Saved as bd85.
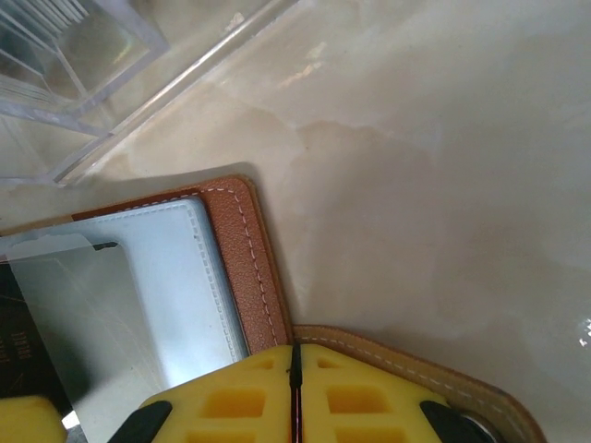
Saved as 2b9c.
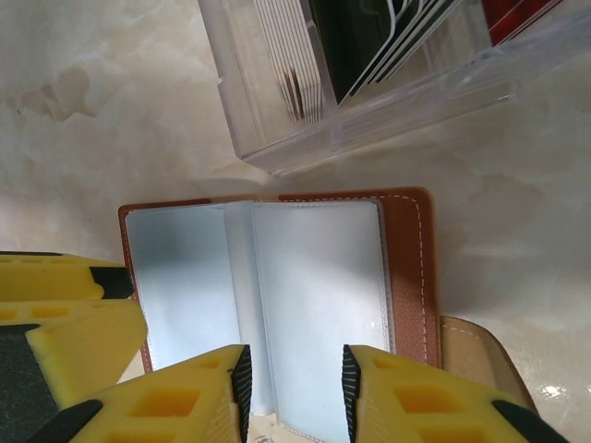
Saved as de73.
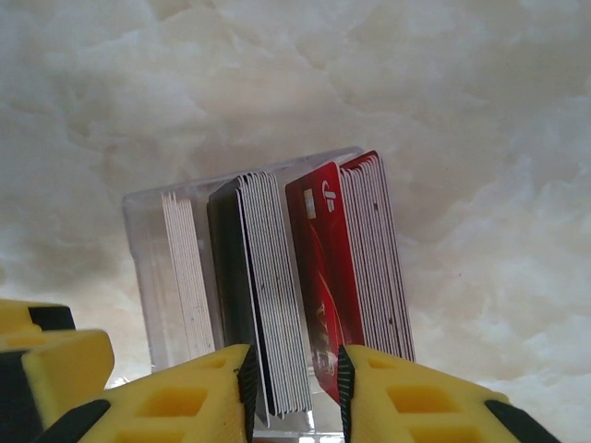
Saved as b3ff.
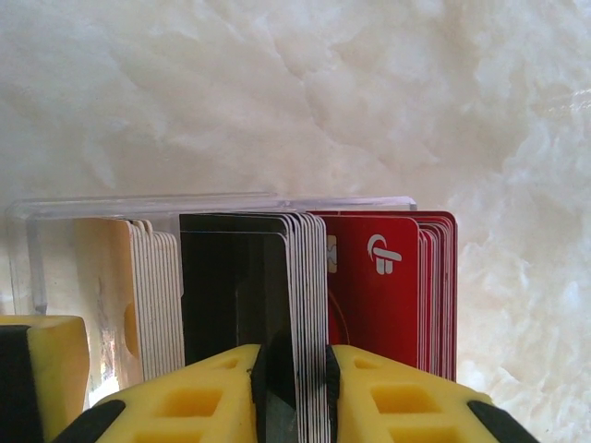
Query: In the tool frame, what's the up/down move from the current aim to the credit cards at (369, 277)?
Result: 0.8 inches up
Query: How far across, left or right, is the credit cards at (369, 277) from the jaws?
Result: 0.7 inches right
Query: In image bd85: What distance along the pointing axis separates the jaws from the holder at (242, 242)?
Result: around 0.4 inches
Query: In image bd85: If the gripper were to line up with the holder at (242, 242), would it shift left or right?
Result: left
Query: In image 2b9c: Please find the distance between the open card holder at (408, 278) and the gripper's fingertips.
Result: around 1.7 inches
